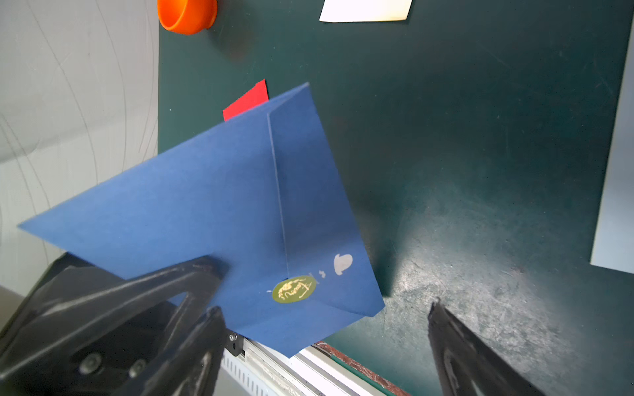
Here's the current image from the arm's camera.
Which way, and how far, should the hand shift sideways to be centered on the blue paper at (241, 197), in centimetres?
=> left 3.6 cm
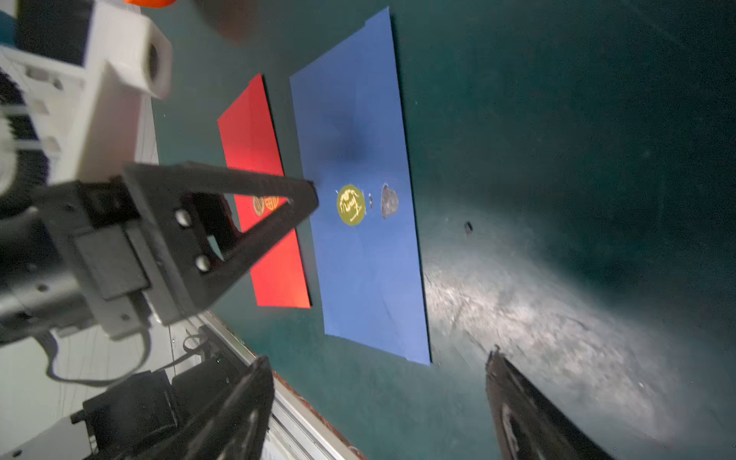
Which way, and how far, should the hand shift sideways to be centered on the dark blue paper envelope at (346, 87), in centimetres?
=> left 2.3 cm
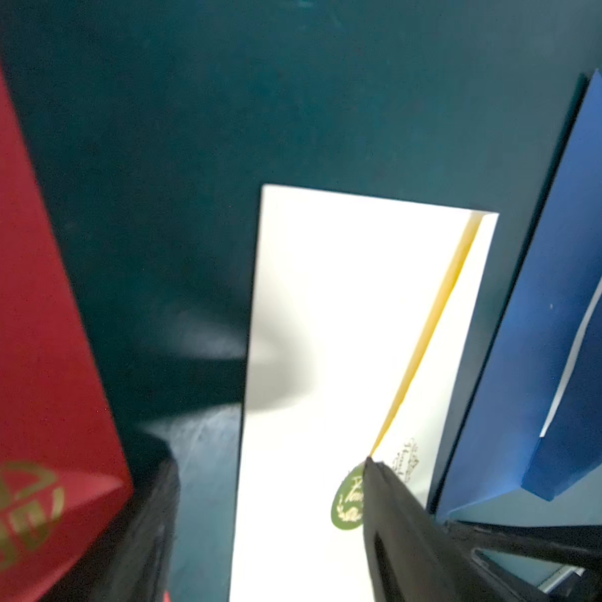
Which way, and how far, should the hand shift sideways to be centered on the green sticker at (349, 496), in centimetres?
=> right 3.2 cm
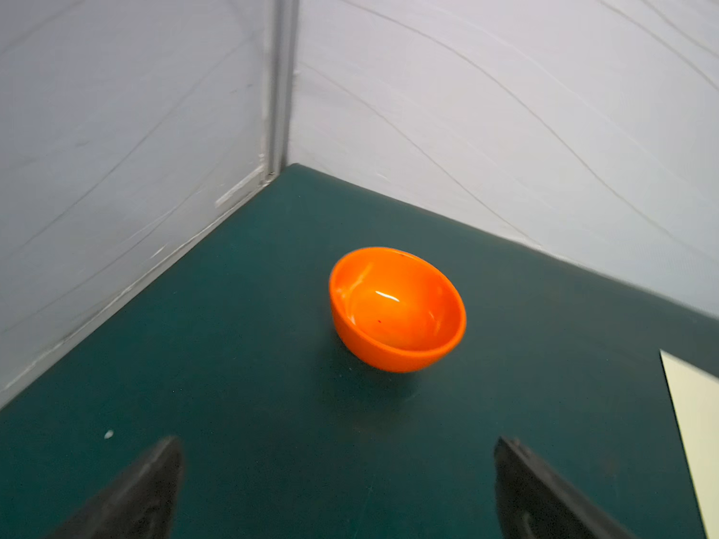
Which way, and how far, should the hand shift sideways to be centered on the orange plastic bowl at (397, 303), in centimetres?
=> right 5.4 cm
